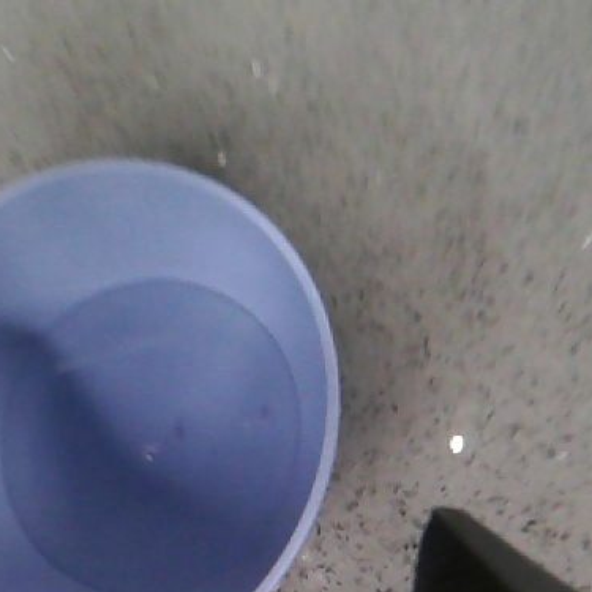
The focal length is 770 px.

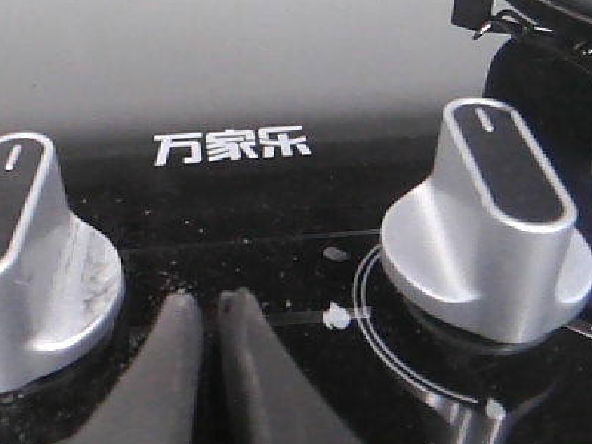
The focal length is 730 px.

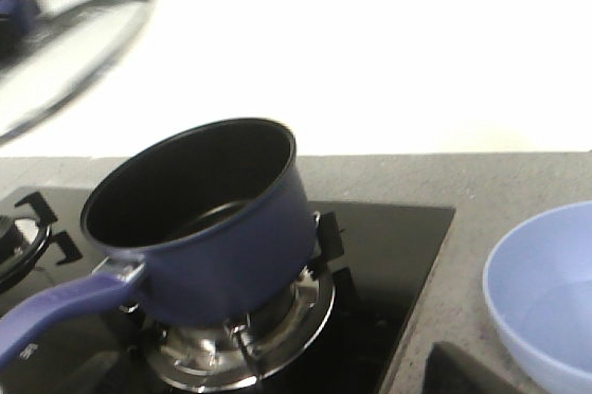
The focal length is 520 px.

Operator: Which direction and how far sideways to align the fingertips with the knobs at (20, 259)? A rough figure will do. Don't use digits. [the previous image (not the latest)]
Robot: left three centimetres
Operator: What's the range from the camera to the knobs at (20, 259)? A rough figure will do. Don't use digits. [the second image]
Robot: thirteen centimetres
